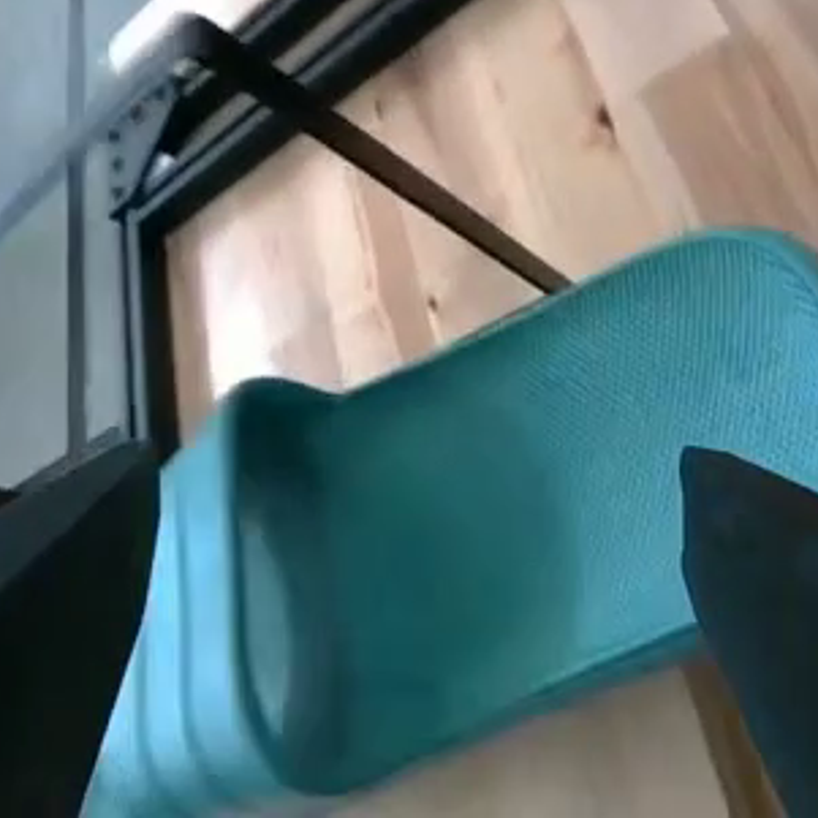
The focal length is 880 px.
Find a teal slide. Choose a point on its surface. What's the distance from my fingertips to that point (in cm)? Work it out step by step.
Where the fingertips would meet: pixel (435, 490), depth ≈ 11.0 cm
Teal slide: pixel (569, 493), depth ≈ 18.5 cm
Forward = object depth − fingertip depth = 18.5 − 11.0 = 7.5 cm
Right of the fingertips ≈ 3.5 cm
Down from the fingertips ≈ 1.4 cm
Total distance = √(forward² + right² + down²) = √(7.5² + 3.5² + 1.4²) = 8.4 cm
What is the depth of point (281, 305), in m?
0.382
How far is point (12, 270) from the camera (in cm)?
251.0
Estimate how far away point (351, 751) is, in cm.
20.4
